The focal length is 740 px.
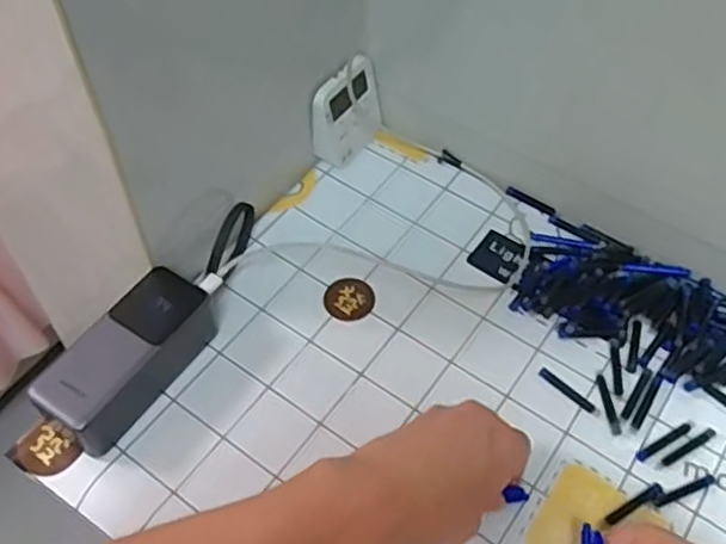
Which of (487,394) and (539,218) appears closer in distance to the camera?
(487,394)

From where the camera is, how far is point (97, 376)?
49.7cm

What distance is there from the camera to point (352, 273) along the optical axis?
0.612m

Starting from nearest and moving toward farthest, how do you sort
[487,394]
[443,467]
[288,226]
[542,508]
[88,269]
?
[443,467] < [542,508] < [487,394] < [288,226] < [88,269]

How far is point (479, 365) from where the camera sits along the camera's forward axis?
56.1cm

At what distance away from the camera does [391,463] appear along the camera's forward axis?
1.260ft

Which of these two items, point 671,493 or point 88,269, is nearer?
point 671,493

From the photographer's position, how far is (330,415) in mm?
536

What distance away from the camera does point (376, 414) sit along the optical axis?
1.760ft

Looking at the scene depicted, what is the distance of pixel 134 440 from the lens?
1.709ft

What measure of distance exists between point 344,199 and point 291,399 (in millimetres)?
200

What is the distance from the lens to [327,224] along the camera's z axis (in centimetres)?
64.2

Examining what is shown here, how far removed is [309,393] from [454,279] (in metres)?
0.153

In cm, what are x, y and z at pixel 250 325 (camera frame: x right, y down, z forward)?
(-8.8, 4.1, 58.0)

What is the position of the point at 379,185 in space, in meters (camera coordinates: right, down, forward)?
(0.015, -0.078, 0.673)

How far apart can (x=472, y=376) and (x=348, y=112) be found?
0.261m

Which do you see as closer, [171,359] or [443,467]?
[443,467]

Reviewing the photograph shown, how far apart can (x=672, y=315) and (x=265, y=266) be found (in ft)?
1.071

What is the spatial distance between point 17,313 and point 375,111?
67.3 cm

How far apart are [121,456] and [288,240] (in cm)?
21.8

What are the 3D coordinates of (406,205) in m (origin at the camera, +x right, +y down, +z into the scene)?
(0.039, -0.059, 0.658)

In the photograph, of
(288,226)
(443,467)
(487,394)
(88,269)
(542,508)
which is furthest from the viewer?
(88,269)

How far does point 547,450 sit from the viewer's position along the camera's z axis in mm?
524
